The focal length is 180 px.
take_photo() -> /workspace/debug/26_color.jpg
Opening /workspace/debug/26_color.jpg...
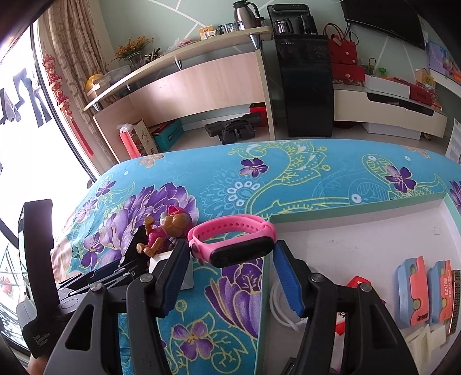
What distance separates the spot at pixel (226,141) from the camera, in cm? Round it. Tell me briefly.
Approximately 117 centimetres.
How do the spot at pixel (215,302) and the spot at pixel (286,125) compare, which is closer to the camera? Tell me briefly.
Should be the spot at pixel (215,302).
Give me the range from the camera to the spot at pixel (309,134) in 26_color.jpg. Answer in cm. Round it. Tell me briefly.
Estimated at 107 centimetres.
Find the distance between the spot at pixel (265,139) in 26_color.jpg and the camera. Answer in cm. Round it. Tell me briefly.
The depth is 112 centimetres.
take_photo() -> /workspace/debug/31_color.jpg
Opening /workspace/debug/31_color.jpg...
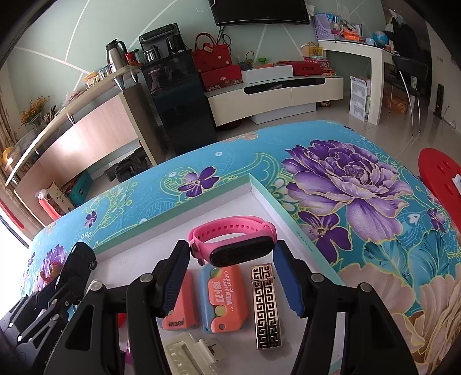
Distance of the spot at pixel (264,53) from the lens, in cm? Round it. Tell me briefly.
Estimated at 117 centimetres.
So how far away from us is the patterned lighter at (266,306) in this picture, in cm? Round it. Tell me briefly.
About 13 centimetres.
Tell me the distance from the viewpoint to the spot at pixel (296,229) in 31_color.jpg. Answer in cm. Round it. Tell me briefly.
The camera is 16 centimetres from the spot at pixel (296,229) in 31_color.jpg.
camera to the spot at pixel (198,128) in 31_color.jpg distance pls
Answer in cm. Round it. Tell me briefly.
114 centimetres from the camera.
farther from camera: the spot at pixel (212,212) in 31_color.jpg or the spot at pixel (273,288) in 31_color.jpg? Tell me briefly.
The more distant is the spot at pixel (212,212) in 31_color.jpg.
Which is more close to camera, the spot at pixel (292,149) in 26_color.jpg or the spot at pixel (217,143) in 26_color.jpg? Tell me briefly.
The spot at pixel (292,149) in 26_color.jpg is in front.
